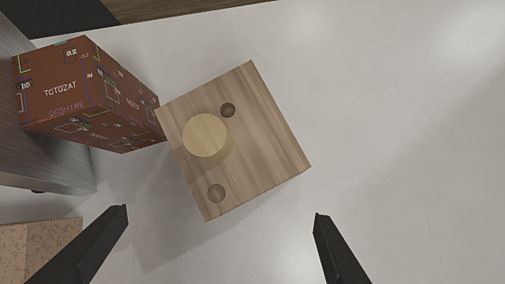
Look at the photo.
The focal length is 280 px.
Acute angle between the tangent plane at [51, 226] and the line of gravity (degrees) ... 0
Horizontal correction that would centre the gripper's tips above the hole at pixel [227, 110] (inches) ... 3.2
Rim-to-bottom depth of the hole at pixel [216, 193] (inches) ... 0.2
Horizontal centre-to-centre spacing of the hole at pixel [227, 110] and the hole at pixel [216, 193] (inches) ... 2.8
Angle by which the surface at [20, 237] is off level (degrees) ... 1
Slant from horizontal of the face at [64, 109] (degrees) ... 0
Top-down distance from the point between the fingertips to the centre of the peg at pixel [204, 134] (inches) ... 2.3
